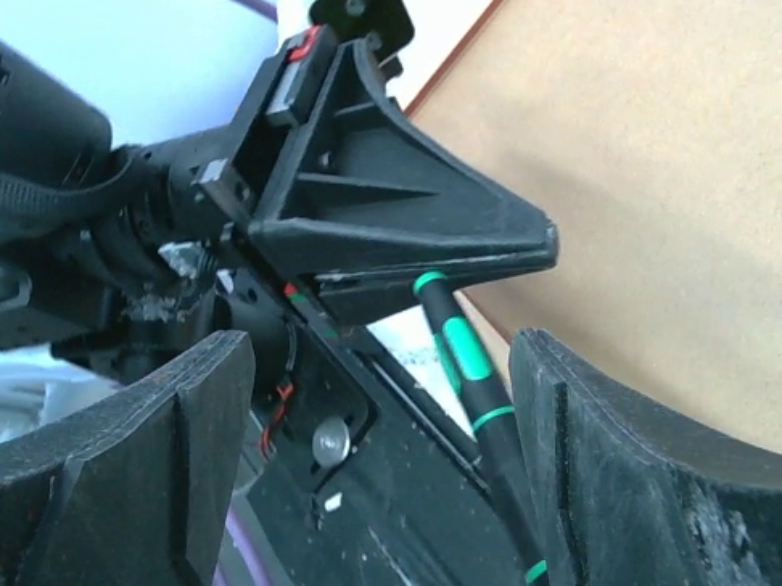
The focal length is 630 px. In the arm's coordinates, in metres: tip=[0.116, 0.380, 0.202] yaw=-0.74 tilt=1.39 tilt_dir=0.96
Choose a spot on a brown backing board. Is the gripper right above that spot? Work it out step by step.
Brown backing board: at (694, 87)
Where the gripper would land: (436, 371)
Error right in the picture ≈ 0.061 m
Error up in the picture ≈ 0.178 m
Picture right, in the arm's axes = (cos(yaw), sin(yaw)) = (cos(-0.74), sin(-0.74)) = (0.738, -0.674)
Picture up, in the arm's axes = (-sin(yaw), cos(yaw)) = (0.674, 0.738)
Move = error right * picture right + error up * picture up = 0.061 * (0.738, -0.674) + 0.178 * (0.674, 0.738) = (0.165, 0.090) m
New position = tip + move = (0.116, 0.380) + (0.165, 0.090) = (0.281, 0.470) m
Distance to move = sqrt(0.165^2 + 0.090^2) = 0.188 m
Lined up (within 0.02 m)? 0.188 >= 0.02, so no
